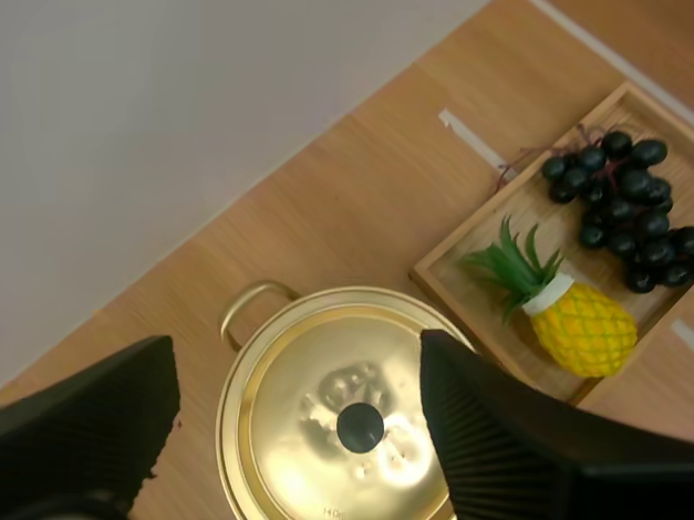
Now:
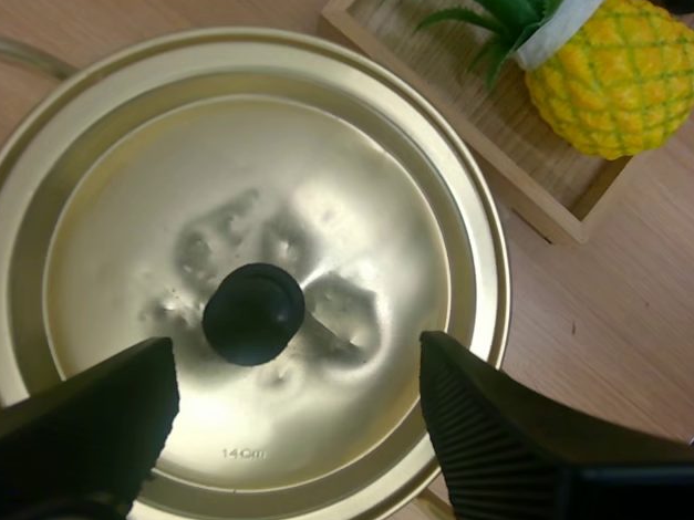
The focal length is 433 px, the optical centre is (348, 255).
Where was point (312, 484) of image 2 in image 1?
out of view
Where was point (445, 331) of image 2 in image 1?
hidden
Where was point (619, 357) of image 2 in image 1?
out of view
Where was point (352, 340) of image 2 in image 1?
[404, 456]
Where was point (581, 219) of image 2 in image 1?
hidden
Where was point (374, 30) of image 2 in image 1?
[442, 277]
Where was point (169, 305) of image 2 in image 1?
[315, 416]
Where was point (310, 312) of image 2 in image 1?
[387, 435]
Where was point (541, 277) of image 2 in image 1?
hidden
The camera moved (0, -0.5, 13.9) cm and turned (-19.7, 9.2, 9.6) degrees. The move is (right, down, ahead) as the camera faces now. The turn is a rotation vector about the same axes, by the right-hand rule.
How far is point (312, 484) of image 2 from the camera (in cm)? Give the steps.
In image 1: out of view, so can't triangulate
Depth by eye ≈ 14.7 cm
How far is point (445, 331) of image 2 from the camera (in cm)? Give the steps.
In image 1: hidden, so can't triangulate
Depth by eye ≈ 15.0 cm
